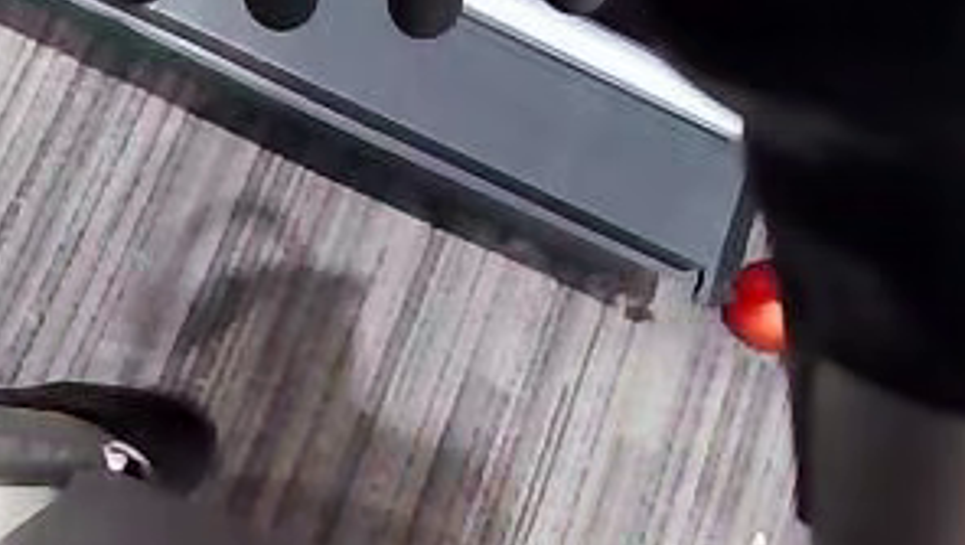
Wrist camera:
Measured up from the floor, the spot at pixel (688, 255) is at 0.127m.
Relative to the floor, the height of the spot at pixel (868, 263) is 0.518m.
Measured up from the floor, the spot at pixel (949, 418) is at 0.514m.
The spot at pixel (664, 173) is 0.132m above the floor.
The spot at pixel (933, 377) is 0.515m above the floor.
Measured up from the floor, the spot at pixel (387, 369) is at 0.000m.
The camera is 0.581m above the floor.
